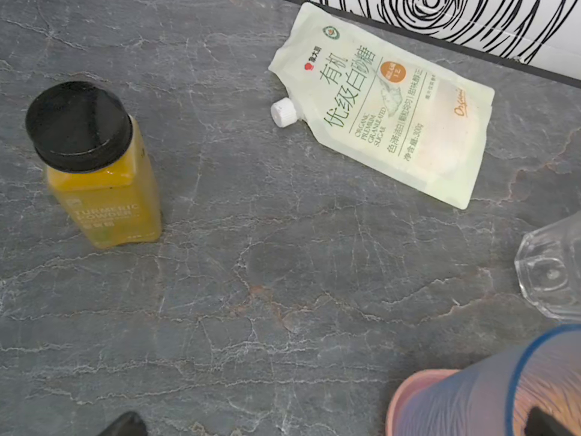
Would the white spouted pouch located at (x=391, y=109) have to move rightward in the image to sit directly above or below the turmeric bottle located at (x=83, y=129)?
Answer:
no
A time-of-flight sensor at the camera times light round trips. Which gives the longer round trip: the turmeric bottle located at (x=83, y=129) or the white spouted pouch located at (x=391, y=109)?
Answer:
the white spouted pouch
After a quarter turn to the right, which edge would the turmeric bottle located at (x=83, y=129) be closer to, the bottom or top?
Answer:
top
